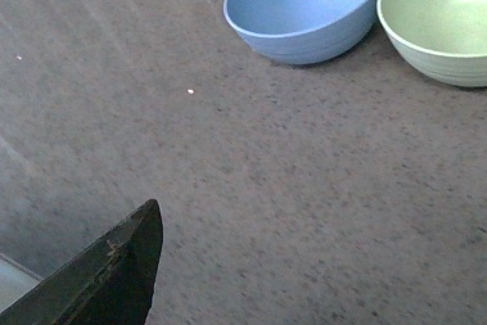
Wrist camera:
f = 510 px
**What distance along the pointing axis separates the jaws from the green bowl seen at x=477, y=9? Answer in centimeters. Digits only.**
30.1

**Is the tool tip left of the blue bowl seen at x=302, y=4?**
No.

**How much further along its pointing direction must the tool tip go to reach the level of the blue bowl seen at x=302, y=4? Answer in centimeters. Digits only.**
36.3

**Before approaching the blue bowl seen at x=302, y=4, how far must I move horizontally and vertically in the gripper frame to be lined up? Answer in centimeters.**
left: 2.4 and down: 8.6

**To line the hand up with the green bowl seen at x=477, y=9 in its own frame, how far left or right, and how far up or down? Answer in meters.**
right: 0.113 and down: 0.067

